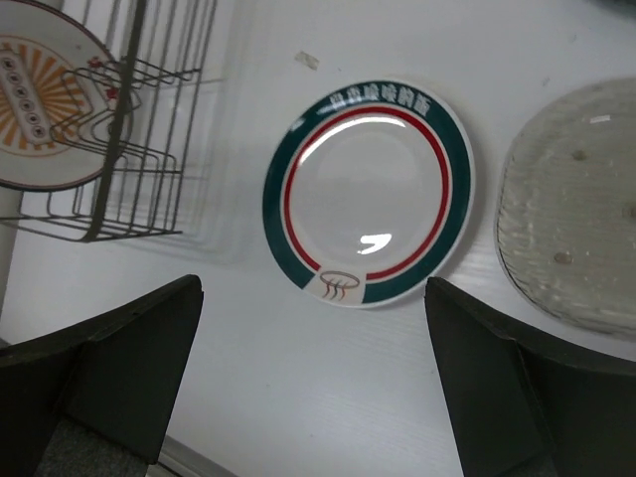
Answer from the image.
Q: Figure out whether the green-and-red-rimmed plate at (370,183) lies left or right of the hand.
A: Pretty sure it's right.
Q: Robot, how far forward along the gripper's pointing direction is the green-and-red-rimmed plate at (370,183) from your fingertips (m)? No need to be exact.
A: Around 0.15 m to go.
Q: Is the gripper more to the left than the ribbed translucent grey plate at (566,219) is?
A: yes
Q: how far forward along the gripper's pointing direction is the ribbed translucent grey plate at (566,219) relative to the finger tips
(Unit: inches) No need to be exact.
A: About 3 in, forward only.
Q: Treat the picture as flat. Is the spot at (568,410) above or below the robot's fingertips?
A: In the picture, the spot at (568,410) is below the robot's fingertips.
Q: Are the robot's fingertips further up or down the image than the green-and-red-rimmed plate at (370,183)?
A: The robot's fingertips are further down in the image.
